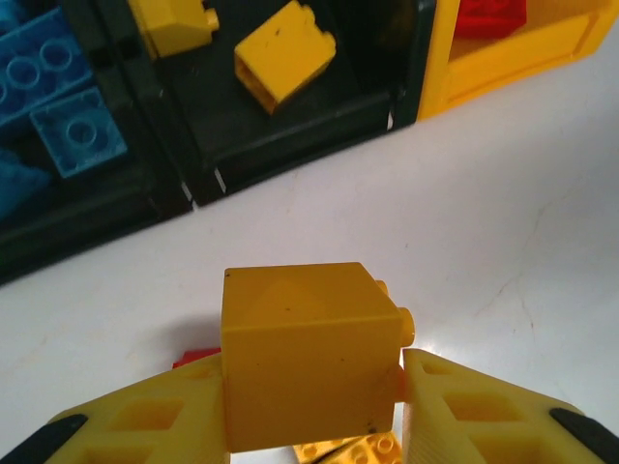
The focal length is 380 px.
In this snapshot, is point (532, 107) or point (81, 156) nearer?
point (81, 156)

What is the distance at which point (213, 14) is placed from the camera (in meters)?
0.192

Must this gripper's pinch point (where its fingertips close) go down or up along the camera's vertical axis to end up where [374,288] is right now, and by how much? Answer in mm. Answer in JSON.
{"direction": "up", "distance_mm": 21}

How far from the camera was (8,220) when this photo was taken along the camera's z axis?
15.7 centimetres

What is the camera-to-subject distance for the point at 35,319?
0.197 meters

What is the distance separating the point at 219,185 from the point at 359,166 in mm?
89

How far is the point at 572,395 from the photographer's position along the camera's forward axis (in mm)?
261

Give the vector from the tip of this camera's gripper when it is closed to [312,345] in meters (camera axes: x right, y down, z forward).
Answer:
(-0.001, -0.011, -0.015)

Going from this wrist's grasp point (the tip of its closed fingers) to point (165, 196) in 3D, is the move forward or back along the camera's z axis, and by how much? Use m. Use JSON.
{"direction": "forward", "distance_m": 0.073}

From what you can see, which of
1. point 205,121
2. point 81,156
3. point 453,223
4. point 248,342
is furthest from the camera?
point 453,223

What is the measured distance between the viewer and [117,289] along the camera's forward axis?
0.668 ft

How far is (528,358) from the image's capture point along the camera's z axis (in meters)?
0.253

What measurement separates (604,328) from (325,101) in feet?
0.812

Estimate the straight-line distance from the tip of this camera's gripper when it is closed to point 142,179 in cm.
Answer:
11.3

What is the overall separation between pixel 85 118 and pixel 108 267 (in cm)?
7.7

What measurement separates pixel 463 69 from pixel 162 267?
18.6 cm

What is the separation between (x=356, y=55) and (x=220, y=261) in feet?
0.447

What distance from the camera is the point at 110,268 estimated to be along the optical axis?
0.203 m

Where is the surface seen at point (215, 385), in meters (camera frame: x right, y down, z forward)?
(-0.019, 0.030, 0.075)

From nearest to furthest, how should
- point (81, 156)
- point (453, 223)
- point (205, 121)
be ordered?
point (81, 156), point (205, 121), point (453, 223)

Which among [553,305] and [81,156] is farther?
[553,305]

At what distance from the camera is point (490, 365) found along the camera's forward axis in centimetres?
24.8

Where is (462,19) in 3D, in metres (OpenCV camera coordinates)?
(0.085, -0.117, 0.209)

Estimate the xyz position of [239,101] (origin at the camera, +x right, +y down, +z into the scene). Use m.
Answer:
(-0.039, -0.071, 0.207)

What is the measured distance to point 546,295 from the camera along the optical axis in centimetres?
25.4

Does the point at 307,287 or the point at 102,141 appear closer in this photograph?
the point at 307,287

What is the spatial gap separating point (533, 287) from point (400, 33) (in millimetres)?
187
